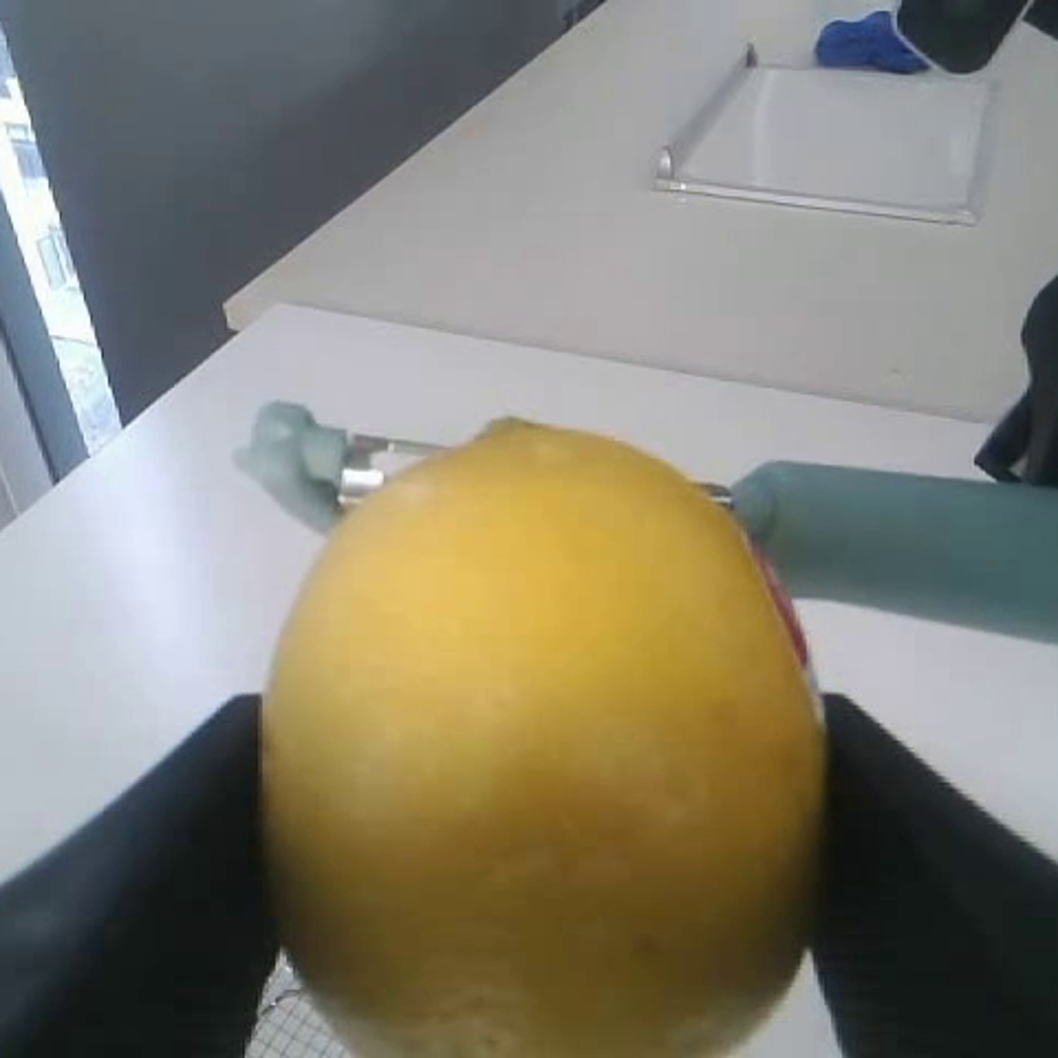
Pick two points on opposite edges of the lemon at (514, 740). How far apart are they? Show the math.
True size ≈ 5.2 cm
Edges: (263, 740), (823, 740)
Size in pixels = 823 - 263 = 560 px
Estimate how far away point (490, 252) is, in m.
0.920
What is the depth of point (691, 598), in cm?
9.7
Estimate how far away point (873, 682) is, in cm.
52.7
